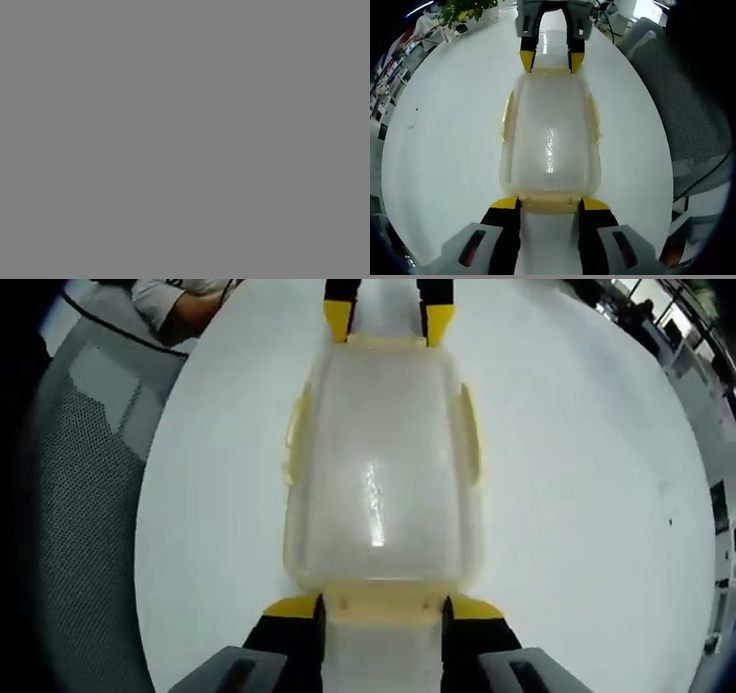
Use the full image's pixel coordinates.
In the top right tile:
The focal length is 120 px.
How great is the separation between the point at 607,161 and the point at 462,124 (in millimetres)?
214

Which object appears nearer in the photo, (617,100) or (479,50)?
(617,100)

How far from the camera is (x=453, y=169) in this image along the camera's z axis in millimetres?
129

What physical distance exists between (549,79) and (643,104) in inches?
6.95

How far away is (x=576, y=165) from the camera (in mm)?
125

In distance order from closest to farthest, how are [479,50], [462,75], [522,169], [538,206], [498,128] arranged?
[538,206], [522,169], [498,128], [462,75], [479,50]

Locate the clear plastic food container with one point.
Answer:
[550, 134]

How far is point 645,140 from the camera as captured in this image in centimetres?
14.5

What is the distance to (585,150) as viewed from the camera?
12.9 centimetres

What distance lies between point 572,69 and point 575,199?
0.562 ft

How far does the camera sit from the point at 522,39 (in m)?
0.11

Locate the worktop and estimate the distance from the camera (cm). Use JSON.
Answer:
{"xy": [450, 143], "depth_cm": 14.1}

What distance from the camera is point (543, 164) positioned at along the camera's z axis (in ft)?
0.41

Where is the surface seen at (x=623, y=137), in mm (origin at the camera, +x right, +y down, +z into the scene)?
(99, -6, 146)

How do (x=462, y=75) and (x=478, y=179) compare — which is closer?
(x=478, y=179)

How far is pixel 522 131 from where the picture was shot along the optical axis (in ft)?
0.44

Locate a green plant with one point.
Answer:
(464, 10)

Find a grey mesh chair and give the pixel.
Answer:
(690,109)

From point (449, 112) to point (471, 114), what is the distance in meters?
0.06

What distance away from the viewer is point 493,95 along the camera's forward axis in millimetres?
166

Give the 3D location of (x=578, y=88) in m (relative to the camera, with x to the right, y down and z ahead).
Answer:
(0.040, -0.076, 0.160)
